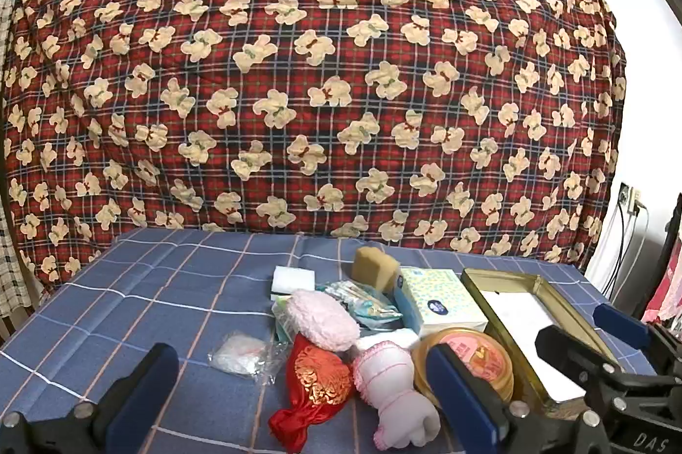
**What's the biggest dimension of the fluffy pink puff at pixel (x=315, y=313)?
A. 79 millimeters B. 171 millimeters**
A

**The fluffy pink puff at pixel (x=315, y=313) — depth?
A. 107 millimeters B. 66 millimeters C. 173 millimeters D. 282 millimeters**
D

